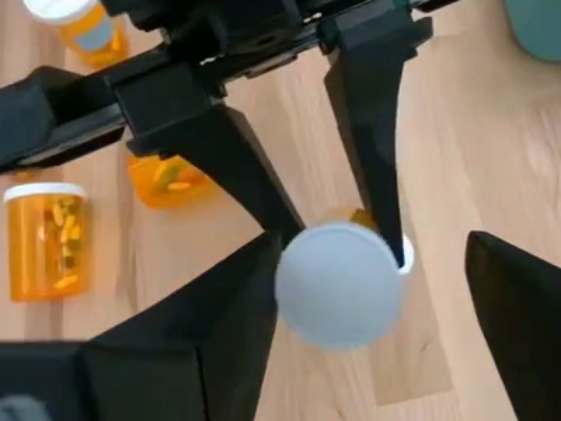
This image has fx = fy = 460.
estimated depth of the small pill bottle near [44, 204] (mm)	273
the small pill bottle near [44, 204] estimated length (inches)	2.7
